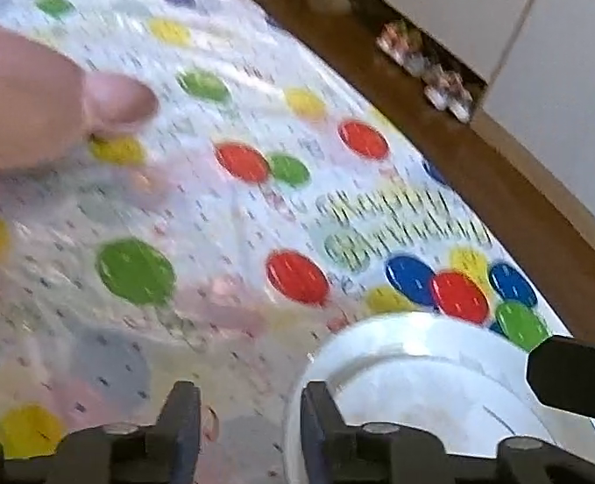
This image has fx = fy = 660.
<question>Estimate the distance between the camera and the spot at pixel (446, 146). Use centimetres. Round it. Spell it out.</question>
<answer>two hundred sixteen centimetres</answer>
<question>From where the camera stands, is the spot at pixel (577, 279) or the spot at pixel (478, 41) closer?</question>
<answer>the spot at pixel (577, 279)</answer>
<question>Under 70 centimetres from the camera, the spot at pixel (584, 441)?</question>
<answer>yes</answer>
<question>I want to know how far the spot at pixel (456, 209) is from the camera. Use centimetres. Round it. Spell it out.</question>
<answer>fifty-four centimetres</answer>
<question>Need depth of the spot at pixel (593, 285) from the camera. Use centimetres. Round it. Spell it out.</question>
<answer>one hundred eighty-eight centimetres</answer>
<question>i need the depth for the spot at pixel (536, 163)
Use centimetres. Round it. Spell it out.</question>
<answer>two hundred thirteen centimetres</answer>
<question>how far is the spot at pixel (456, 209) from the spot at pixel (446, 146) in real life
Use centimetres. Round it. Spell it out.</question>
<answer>one hundred sixty-nine centimetres</answer>
